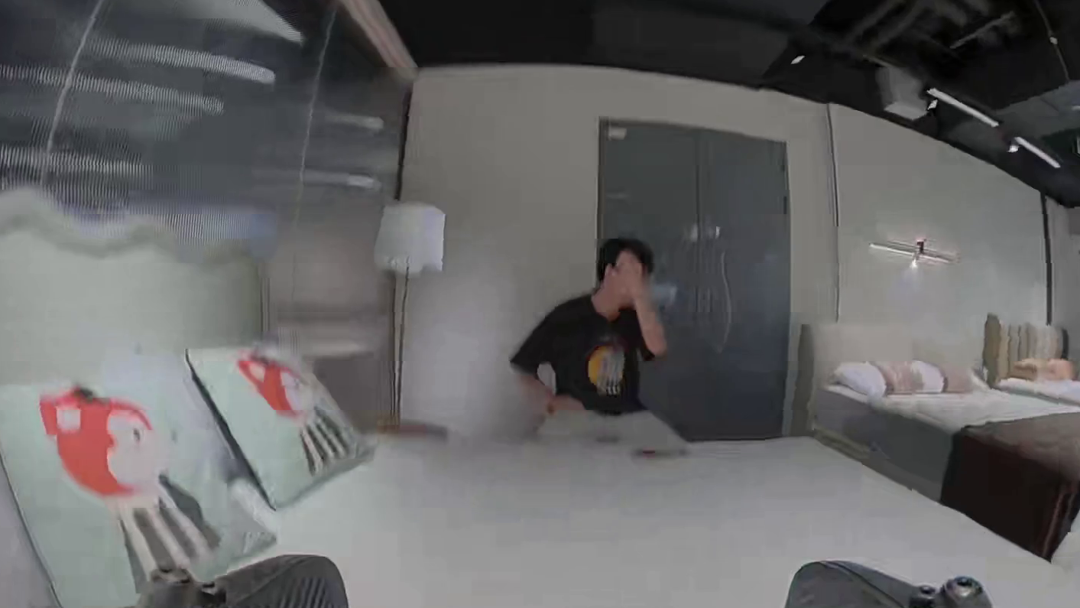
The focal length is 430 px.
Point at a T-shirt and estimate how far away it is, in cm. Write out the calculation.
Pixel: (597, 355)
Opposite edges: (540, 322), (639, 374)
Span in the image = √((639 - 540)² + (374 - 322)²) = 112 px
Real span ≈ 44.1 cm
Distance from the camera = focal length · real span / span in the image = 430 · 44.1 / 112 = 169.3 cm
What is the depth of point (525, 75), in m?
2.690
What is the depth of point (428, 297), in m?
2.769
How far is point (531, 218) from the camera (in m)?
2.792
